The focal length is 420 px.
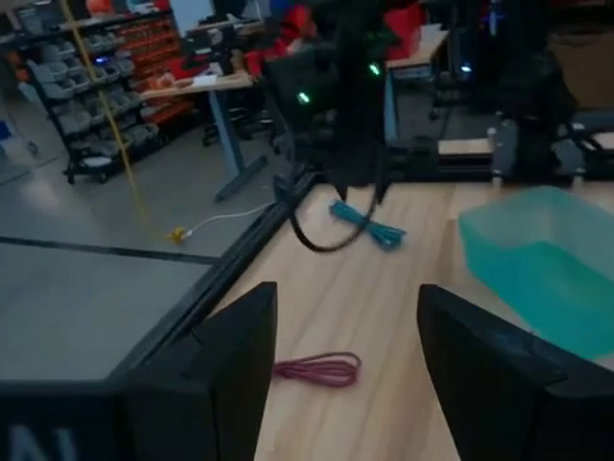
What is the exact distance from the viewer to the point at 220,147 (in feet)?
13.579

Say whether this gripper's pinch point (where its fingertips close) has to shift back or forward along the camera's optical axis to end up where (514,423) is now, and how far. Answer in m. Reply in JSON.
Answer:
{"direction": "back", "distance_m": 0.044}

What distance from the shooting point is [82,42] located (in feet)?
11.869

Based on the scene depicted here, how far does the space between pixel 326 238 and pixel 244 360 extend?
1.748 feet

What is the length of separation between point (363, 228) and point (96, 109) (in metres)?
4.142

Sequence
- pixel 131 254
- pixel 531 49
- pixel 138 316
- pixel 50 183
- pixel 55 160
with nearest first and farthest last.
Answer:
pixel 531 49, pixel 138 316, pixel 131 254, pixel 50 183, pixel 55 160

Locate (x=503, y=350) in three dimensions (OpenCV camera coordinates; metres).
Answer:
(0.033, 0.020, 0.069)

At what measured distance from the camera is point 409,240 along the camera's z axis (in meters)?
0.556

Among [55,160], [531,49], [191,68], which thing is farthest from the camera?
[55,160]

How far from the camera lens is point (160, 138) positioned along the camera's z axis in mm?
4534

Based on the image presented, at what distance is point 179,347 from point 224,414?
0.046ft

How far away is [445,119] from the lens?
3.215 metres

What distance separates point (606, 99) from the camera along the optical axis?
177.2 centimetres

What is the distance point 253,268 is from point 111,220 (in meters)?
2.899

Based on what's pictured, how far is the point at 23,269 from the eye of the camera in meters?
2.721

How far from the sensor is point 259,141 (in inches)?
157.87

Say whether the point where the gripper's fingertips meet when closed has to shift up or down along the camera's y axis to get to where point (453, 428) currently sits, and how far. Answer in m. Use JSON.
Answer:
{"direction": "down", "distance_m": 0.022}

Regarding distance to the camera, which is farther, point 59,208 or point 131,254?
point 59,208

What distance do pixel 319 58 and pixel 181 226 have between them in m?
2.581

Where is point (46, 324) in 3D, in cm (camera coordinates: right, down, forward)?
(-133.6, 48.3, 213.7)

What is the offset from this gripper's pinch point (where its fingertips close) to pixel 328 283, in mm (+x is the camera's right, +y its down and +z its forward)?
(13, 46, 404)

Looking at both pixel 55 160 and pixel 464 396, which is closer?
pixel 464 396

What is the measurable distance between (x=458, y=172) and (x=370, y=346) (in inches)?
14.80

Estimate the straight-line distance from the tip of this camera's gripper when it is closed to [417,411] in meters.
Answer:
0.277

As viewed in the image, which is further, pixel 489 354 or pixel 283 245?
pixel 283 245

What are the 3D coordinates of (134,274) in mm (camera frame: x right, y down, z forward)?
(-986, 253, 2392)

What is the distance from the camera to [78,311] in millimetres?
2183
